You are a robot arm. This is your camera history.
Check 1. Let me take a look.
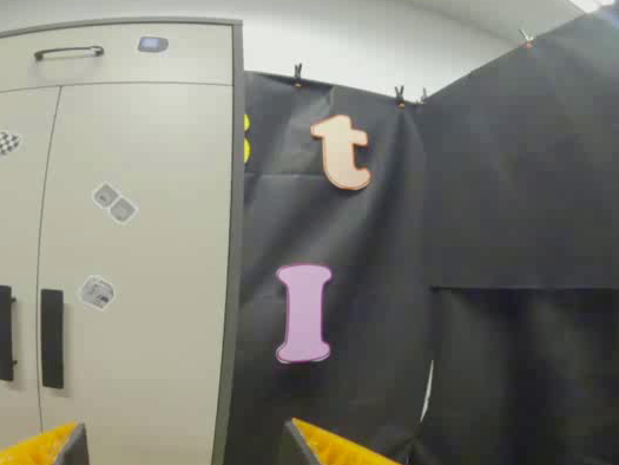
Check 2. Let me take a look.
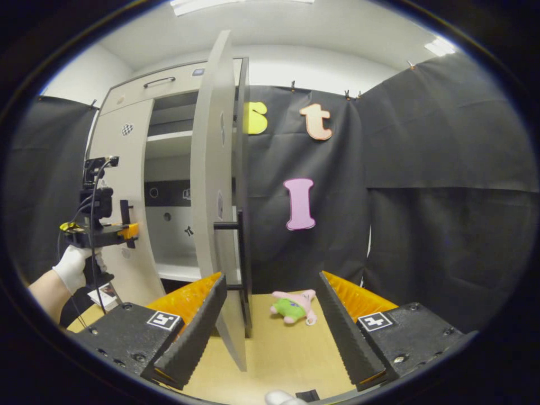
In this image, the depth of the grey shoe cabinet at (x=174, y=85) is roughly 366 mm.
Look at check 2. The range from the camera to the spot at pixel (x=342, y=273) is 1045 mm.
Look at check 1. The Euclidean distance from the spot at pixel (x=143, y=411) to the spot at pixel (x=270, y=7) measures 1623 mm.
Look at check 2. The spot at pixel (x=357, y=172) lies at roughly 1010 mm from the camera.
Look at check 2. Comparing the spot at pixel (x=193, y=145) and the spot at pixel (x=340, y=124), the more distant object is the spot at pixel (x=340, y=124).
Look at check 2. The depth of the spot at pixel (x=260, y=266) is 990 mm.
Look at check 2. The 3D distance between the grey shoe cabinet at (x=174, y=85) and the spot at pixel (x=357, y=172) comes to 1062 mm.
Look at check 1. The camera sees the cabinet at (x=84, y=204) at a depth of 420 mm.
